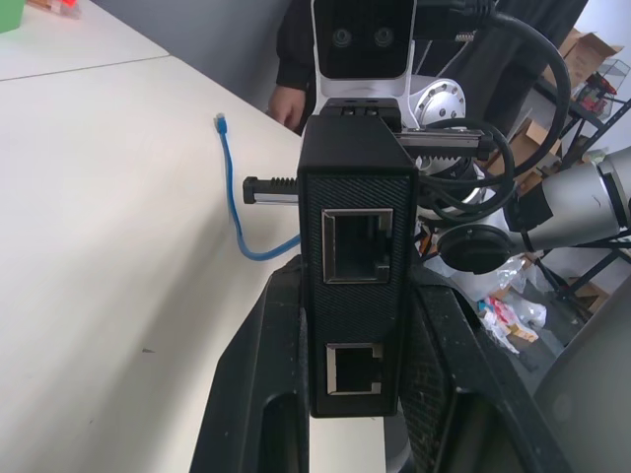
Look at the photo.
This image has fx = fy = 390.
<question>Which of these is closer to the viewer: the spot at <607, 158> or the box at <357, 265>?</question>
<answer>The box at <357, 265></answer>
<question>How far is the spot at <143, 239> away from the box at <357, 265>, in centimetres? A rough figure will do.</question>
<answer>26 centimetres</answer>
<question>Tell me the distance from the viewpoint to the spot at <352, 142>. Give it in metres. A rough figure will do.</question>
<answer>0.09 metres</answer>
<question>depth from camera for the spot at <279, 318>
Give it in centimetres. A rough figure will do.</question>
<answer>7 centimetres</answer>
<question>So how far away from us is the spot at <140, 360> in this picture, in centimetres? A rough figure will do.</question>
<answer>22 centimetres</answer>
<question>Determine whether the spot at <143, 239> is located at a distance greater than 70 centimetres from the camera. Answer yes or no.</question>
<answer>No</answer>
